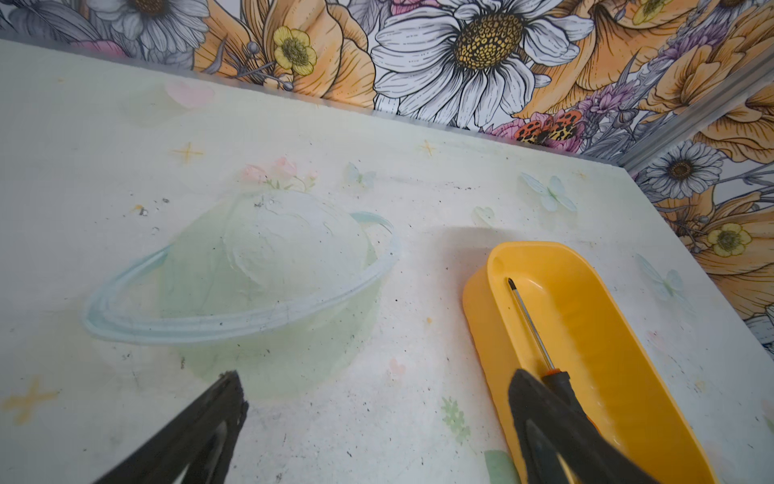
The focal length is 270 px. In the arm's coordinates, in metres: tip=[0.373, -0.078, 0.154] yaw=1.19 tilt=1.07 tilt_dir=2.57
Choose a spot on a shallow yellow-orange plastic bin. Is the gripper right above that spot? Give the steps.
Shallow yellow-orange plastic bin: at (589, 340)
Going straight down, the gripper lands at: (318, 406)
Gap right in the picture ≈ 0.300 m
Gap up in the picture ≈ 0.062 m
Picture right, in the arm's axes = (cos(yaw), sin(yaw)) = (cos(1.19), sin(1.19)) = (0.372, 0.928)
Picture up, in the arm's axes = (-sin(yaw), cos(yaw)) = (-0.928, 0.372)
Move = gap right × picture right + gap up × picture up = 0.300 × (0.372, 0.928) + 0.062 × (-0.928, 0.372) = (0.054, 0.301) m
Target = tip + move = (0.373, -0.078) + (0.054, 0.301) = (0.427, 0.223) m
Length of the move = √(0.054² + 0.301²) = 0.306 m
Lined up (within 0.02 m)? 0.306 ≥ 0.02, so no
